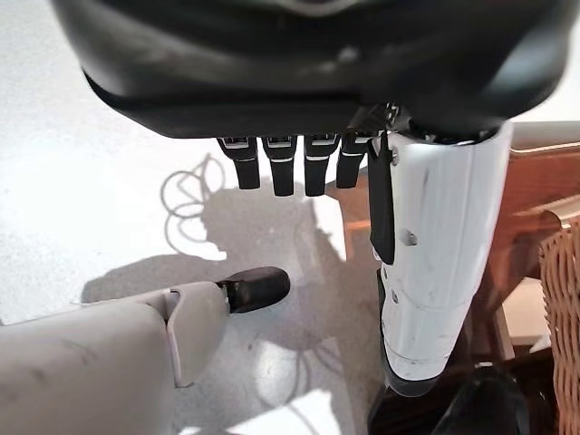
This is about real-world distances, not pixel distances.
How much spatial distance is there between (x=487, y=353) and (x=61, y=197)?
33.83 inches

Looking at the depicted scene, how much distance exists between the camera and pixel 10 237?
0.432m

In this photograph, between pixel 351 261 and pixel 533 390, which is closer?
pixel 533 390

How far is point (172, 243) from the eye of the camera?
48.0cm

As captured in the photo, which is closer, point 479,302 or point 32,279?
point 32,279

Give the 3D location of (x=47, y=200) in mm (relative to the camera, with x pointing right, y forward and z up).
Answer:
(-389, 454, 19)

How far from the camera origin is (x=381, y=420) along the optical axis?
46.2cm

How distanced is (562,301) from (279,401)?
1.364ft

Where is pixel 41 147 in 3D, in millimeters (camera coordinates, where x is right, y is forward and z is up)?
(-412, 469, 106)

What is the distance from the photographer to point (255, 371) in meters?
0.461

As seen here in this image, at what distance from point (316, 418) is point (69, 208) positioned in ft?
1.678

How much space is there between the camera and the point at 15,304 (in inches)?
16.36

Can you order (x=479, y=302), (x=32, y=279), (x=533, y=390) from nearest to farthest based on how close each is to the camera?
(x=533, y=390), (x=32, y=279), (x=479, y=302)

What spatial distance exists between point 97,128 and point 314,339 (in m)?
0.512

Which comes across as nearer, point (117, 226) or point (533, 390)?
point (533, 390)

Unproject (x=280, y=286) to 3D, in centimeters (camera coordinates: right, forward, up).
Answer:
(-2.9, 48.5, -12.3)

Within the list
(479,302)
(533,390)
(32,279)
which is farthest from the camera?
(479,302)

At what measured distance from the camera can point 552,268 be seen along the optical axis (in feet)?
0.619

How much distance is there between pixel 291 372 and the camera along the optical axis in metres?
0.472

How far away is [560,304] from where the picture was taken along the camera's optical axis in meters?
0.182

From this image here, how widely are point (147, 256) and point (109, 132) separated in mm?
224

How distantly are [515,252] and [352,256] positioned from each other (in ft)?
1.125

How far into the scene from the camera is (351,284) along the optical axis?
0.528 m
